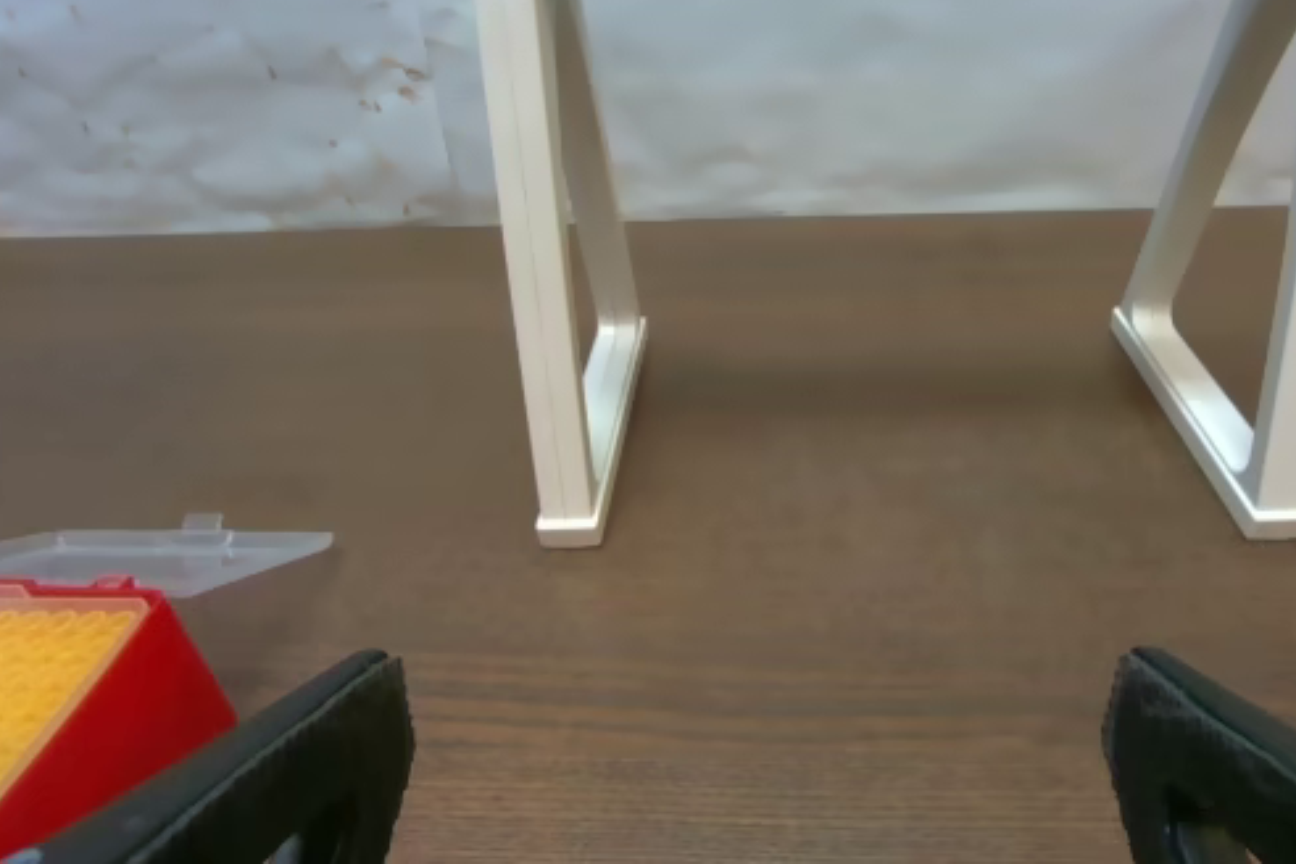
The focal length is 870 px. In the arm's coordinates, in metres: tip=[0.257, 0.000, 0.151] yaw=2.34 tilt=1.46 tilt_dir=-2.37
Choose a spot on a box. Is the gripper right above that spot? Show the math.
Box: pixel (38, 683)
Going straight down, the gripper lands: below the picture
Offset right in the picture: about -0.206 m
Offset up in the picture: about 0.083 m
Picture right, in the arm's axes = (cos(yaw), sin(yaw)) = (cos(2.34), sin(2.34)) = (-0.696, 0.718)
Picture up, in the arm's axes = (-sin(yaw), cos(yaw)) = (-0.718, -0.696)
Move = offset right * picture right + offset up * picture up = -0.206 * (-0.696, 0.718) + 0.083 * (-0.718, -0.696) = (0.084, -0.206) m
Goal = tip + move = (0.257, 0.000) + (0.084, -0.206) = (0.341, -0.206) m
Length of the move = sqrt(0.084^2 + (-0.206)^2) = 0.222 m
Lined up (within 0.02 m)? 0.222 >= 0.02, so no
